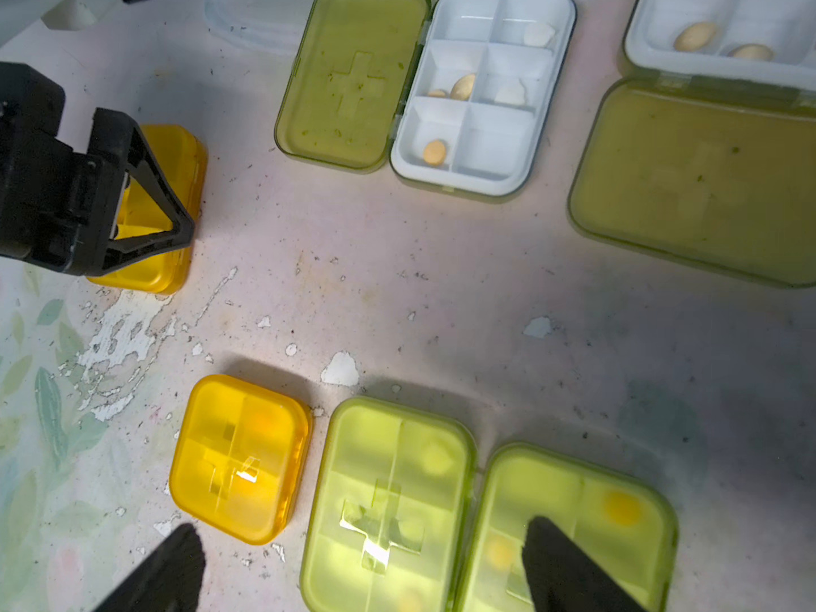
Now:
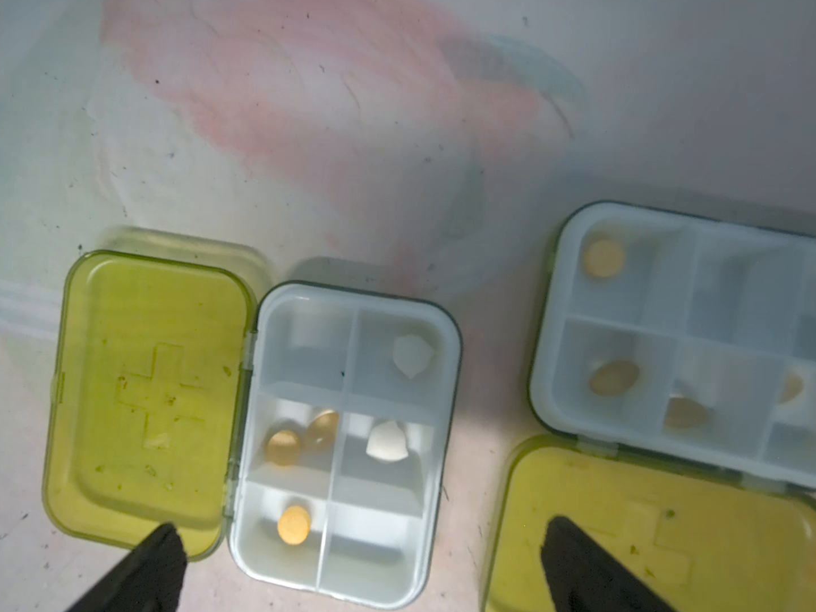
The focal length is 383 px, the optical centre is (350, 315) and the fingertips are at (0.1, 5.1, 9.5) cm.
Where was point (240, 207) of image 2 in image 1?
out of view
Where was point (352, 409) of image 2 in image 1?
[488, 65]
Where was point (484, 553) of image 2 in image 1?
[572, 179]
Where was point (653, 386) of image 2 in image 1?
[726, 34]
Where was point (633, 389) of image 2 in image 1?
[709, 44]
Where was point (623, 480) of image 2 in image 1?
[695, 125]
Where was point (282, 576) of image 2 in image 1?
[424, 173]
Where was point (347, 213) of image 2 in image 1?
out of view
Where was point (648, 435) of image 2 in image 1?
[718, 65]
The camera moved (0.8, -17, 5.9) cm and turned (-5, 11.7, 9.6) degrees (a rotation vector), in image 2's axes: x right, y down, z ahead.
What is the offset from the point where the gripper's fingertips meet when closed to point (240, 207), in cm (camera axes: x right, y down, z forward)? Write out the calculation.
In image 1: out of view, so can't triangulate
Depth by eye ≈ 14.5 cm
Right of the camera ≈ -4.2 cm
Down from the camera ≈ -3.8 cm
From the fingertips = (right, down, depth) - fingertips = (-4.2, -3.8, 14.5) - (0.1, 5.1, 9.5) = (-4.3, -8.9, 5.0) cm
Between the fingers? no
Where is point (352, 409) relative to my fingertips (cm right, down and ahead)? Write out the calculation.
In image 1: (488, 65)
Lens distortion: small, but non-square pixels can throw off triangulation
Depth by eye ≈ 13.3 cm
Right of the camera ≈ 0.0 cm
Down from the camera ≈ 3.1 cm
From the fingertips = (right, down, depth) - fingertips = (0.0, 3.1, 13.3) - (0.1, 5.1, 9.5) = (-0.1, -2.0, 3.8) cm
Between the fingers? no
